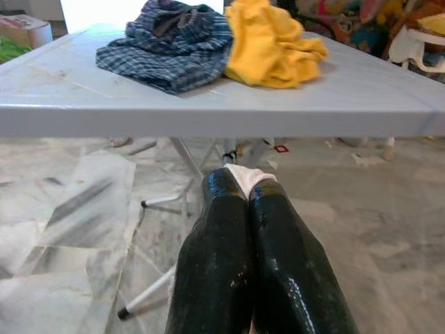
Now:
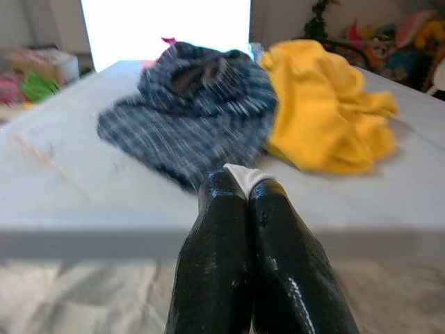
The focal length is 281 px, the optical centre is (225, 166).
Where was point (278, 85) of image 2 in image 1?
[234, 27]
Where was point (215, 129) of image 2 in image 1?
[189, 61]
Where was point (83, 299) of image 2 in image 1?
[74, 243]
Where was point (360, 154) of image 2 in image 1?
[289, 73]
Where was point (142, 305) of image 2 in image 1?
[128, 246]
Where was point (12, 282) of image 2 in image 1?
[5, 232]
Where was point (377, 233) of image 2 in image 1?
[293, 117]
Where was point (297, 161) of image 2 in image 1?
[246, 78]
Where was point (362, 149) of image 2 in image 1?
[291, 71]
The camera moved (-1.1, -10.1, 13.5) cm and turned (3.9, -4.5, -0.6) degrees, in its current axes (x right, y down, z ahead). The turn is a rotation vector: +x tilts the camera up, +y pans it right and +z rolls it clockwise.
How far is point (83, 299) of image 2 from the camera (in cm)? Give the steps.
In image 1: (74, 243)
Lens distortion: small
With the camera's turn undone = (74, 243) rotated by (-3.9, 4.5, 0.6) degrees = (98, 259)
Shift in y = 259 - 299 = -40 px
Pixels from centre = 259 - 166 = 93 px
Depth = (focal length × move down - pixels from centre × move ahead) / shift = (281 × (-10.1) - 93 × 13.5) / (-40) = (-2838.1 - 1255.5) / (-40) = -4093.6 / (-40) = 102.3 cm
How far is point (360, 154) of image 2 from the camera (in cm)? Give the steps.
In image 1: (289, 73)
Lens distortion: small
With the camera's turn undone = (289, 73) rotated by (-3.9, 4.5, 0.6) degrees = (312, 93)
Shift in y = 93 - 154 = -61 px
Pixels from centre = 93 - 166 = -73 px
Depth = (focal length × move down - pixels from centre × move ahead) / shift = (281 × (-10.1) - (-73) × 13.5) / (-61) = (-2838.1 - (-985.5)) / (-61) = -1852.6 / (-61) = 30.4 cm
